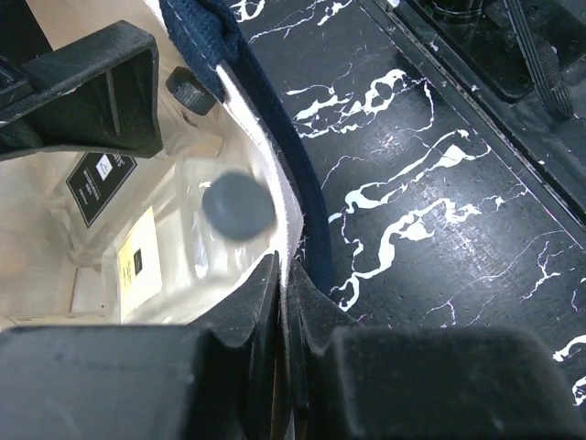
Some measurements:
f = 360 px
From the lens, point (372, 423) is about 28 mm away.
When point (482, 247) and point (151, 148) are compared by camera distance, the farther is point (482, 247).
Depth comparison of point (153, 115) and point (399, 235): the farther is point (399, 235).
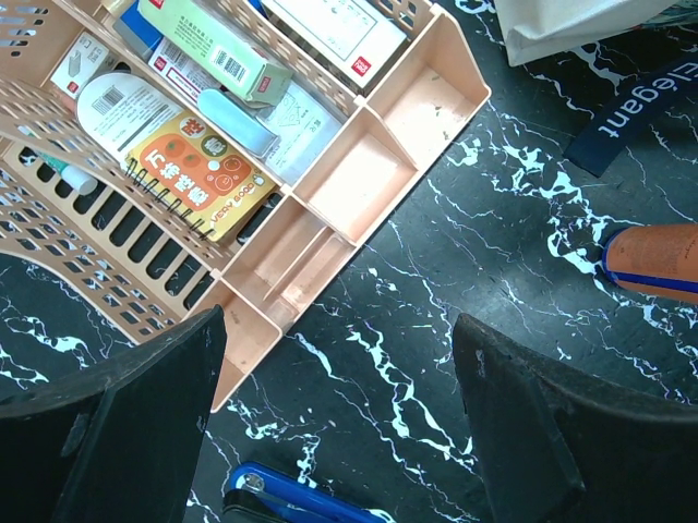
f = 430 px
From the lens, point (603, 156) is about 362 mm away.
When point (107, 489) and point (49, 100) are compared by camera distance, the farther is point (49, 100).
